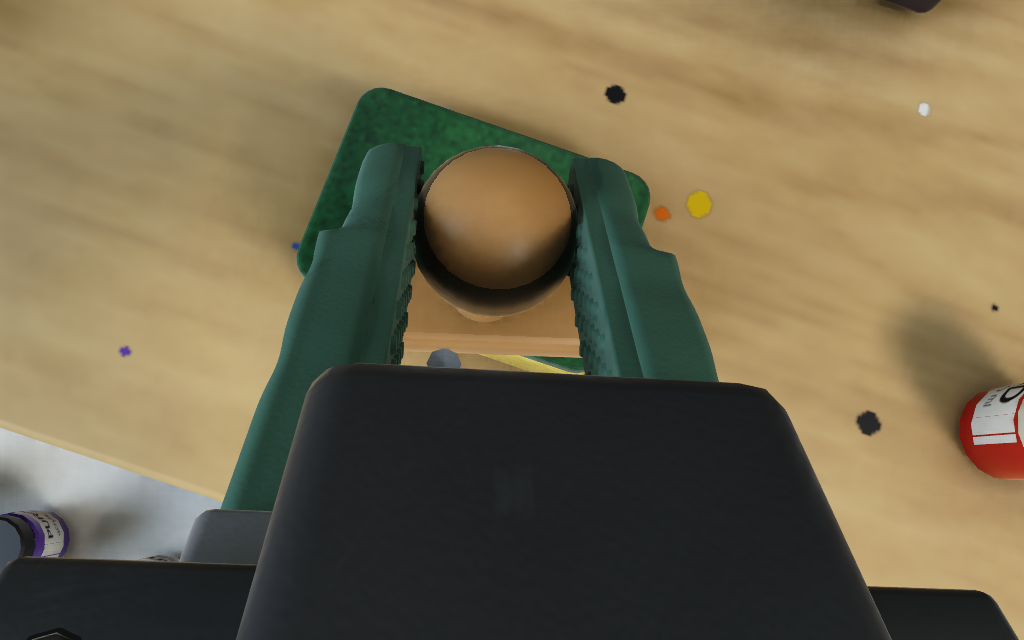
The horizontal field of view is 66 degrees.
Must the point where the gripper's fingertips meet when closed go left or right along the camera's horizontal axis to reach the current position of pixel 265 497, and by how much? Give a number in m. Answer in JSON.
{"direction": "left", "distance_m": 0.022}

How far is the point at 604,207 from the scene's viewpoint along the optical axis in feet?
0.47

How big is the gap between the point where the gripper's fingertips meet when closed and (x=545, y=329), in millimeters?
42

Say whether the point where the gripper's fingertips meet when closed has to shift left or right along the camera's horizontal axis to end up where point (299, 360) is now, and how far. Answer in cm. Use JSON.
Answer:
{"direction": "left", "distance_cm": 2.3}

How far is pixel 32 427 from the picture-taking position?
246 millimetres

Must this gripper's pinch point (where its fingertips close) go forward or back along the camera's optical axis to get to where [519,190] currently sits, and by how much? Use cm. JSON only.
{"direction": "back", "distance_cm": 2.9}

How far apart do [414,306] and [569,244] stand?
0.198 feet

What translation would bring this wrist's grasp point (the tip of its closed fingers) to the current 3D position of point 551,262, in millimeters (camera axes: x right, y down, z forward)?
(11, 17, -26)

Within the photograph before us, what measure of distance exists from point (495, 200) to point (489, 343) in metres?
0.06

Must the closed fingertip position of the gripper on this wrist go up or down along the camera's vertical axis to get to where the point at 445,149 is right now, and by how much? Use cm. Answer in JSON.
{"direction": "up", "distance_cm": 2.4}

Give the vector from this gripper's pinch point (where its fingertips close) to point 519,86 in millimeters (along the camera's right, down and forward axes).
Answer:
(6, -55, 116)

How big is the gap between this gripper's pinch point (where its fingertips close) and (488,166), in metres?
0.03

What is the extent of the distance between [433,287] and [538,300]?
20 mm

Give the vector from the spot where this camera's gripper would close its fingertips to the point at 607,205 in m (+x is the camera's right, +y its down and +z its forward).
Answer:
(0.021, 0.007, -0.022)

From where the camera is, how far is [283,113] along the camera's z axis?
27.3cm

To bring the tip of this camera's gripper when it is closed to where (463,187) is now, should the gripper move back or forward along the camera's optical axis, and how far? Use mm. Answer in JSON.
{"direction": "back", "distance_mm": 28}

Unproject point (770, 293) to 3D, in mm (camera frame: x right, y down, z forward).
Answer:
(89, -9, 275)

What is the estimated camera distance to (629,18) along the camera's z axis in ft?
0.95

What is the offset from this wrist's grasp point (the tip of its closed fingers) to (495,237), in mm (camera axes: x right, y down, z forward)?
(1, 13, -31)

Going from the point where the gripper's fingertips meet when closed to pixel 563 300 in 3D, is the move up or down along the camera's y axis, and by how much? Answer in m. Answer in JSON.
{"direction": "down", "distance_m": 0.023}
